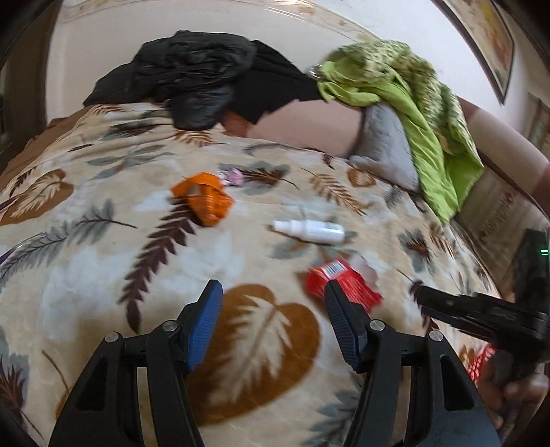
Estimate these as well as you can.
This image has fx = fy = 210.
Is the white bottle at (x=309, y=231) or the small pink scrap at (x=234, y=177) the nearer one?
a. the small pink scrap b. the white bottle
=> b.
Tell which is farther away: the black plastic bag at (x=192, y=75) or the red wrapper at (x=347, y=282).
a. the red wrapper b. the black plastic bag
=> b.
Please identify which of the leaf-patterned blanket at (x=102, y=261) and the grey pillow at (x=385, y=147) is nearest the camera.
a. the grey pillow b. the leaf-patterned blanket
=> b.
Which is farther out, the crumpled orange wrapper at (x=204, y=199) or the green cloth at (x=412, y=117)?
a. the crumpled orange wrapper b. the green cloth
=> b.
